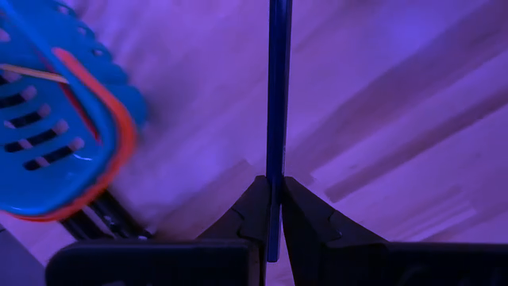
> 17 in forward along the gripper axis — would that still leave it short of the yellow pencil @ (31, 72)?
No
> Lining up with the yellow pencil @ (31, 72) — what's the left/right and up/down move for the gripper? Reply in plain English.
The gripper is lined up with the yellow pencil @ (31, 72) once it moves 10 in to the left and 1 in up.
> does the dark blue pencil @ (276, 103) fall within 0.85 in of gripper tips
No
